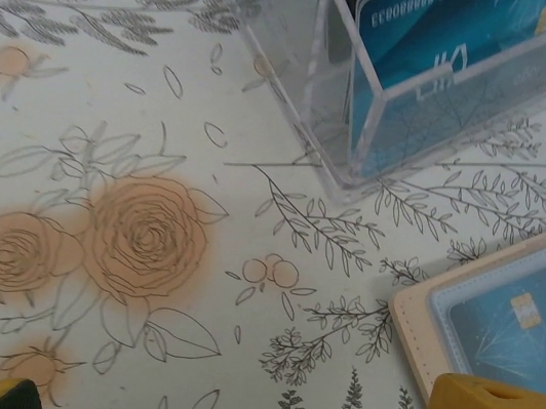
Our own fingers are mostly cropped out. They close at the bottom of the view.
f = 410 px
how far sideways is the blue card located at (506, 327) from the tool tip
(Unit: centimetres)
9.3 centimetres to the right
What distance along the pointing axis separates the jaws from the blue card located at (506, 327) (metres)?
Approximately 0.042 metres
